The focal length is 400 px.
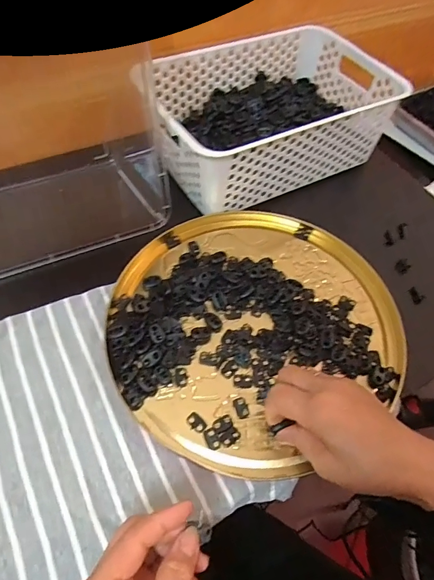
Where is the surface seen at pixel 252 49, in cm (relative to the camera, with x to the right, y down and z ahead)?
(5.1, -34.2, 57.5)

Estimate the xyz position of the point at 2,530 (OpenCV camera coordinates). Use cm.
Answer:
(-16.3, 18.3, 30.8)

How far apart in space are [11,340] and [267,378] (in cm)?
25.6

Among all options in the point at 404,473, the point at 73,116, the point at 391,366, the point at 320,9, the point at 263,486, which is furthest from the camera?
the point at 320,9

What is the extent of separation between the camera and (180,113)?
0.578 m

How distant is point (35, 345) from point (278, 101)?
1.519 ft

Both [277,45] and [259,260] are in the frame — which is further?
[277,45]

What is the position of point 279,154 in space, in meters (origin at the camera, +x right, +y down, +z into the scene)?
(0.072, -0.157, 0.466)

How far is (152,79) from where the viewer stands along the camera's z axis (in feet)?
1.741

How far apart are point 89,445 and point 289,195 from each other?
0.449m

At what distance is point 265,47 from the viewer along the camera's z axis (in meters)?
0.582

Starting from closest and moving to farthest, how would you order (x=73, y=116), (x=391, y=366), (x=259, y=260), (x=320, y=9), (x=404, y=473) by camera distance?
1. (x=404, y=473)
2. (x=391, y=366)
3. (x=259, y=260)
4. (x=73, y=116)
5. (x=320, y=9)

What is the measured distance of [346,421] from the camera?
11.49 inches

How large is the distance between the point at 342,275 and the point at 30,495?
1.214 ft

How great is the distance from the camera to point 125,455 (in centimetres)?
34.6

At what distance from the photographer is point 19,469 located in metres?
0.333

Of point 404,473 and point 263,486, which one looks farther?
point 263,486

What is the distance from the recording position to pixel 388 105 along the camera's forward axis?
1.666 feet

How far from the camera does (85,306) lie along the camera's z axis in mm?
428

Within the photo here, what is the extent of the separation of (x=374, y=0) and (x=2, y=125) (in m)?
0.988

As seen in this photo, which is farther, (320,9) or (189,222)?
(320,9)

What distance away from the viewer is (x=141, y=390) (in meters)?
0.376

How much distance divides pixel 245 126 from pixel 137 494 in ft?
1.509
